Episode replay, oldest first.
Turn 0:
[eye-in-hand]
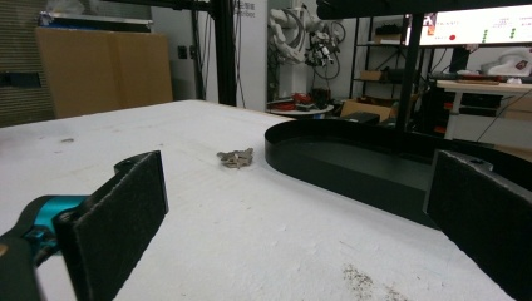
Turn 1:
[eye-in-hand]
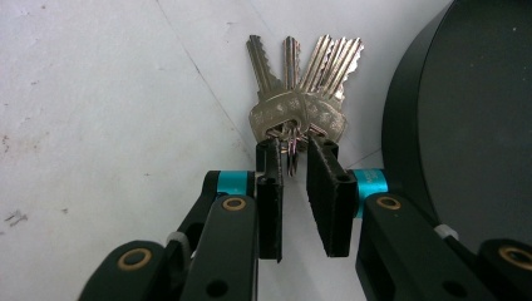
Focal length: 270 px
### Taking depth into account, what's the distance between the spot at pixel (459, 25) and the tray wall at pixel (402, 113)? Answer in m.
around 0.057 m

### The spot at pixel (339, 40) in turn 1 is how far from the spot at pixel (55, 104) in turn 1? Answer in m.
around 0.128 m

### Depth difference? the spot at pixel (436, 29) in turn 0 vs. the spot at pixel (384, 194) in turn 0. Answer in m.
around 1.135 m

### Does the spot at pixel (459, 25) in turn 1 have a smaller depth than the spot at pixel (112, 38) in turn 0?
yes

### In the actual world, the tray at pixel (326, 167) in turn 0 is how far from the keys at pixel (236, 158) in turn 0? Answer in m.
around 0.115 m

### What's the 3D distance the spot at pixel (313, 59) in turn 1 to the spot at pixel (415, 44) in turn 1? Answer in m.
around 0.041 m

